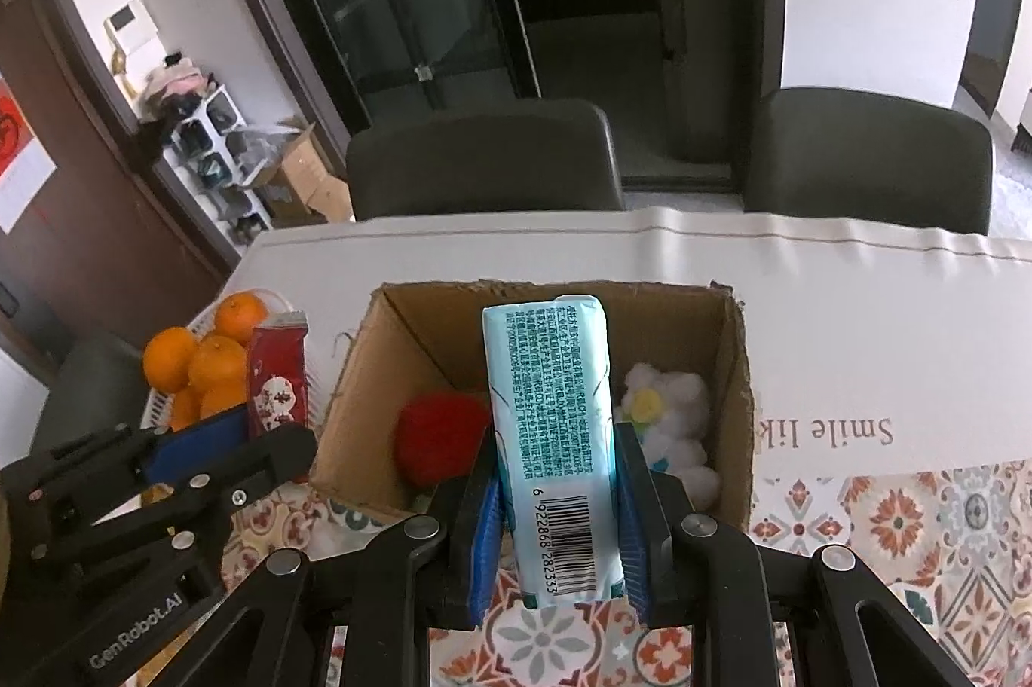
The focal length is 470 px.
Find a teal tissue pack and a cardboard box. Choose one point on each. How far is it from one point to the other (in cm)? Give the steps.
Teal tissue pack: at (547, 352), depth: about 9.5 cm
Cardboard box: at (418, 341), depth: about 35.3 cm
Gap across the image: about 10.8 cm
Depth gap = 35.3 - 9.5 = 25.8 cm
Total distance = sqrt(gap across the image^2 + depth gap^2) = sqrt(10.8^2 + 25.8^2) = 28.0 cm
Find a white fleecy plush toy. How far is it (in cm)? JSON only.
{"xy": [664, 406], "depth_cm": 29.6}
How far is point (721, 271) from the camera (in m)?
0.449
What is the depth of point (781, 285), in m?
0.425
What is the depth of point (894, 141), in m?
0.430
